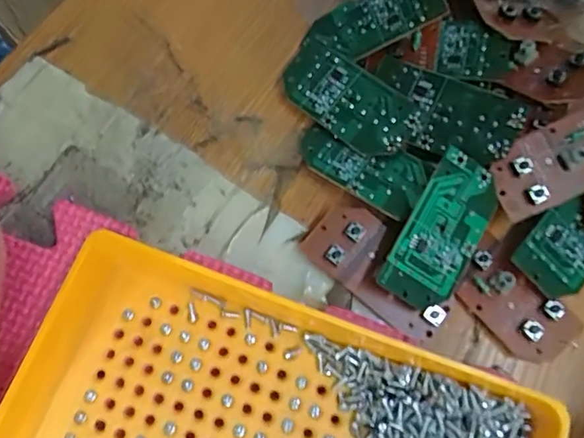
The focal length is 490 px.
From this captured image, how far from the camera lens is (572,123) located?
198 mm

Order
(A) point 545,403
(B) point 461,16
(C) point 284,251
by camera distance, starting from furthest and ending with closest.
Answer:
1. (B) point 461,16
2. (C) point 284,251
3. (A) point 545,403

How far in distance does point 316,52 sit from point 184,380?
14.5 cm

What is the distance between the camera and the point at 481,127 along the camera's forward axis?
19.6 cm

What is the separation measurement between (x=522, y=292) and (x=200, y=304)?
0.12 m

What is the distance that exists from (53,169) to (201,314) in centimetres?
9.4

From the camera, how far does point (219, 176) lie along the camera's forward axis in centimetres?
20.5

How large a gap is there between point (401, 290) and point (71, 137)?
0.15 meters

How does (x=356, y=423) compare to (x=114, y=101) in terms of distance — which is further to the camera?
(x=114, y=101)

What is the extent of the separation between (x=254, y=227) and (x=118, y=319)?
64 millimetres

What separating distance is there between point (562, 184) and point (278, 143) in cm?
11.2

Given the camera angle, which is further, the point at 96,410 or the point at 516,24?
the point at 516,24

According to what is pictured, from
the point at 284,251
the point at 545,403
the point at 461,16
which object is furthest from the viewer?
the point at 461,16

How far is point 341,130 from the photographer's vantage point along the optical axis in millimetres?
206

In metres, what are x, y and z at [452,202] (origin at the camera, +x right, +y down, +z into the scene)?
(0.061, -0.006, 0.189)

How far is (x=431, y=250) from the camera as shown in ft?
0.61

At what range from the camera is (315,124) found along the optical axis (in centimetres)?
21.1

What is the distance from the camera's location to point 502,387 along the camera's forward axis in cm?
14.3

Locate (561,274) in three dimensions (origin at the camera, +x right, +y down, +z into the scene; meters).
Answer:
(0.103, 0.021, 0.193)

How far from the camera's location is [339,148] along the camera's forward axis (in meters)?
0.20

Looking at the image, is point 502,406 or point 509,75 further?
point 509,75

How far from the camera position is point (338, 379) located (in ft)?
0.54

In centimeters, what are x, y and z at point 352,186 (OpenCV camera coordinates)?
(2.4, -1.3, 19.8)
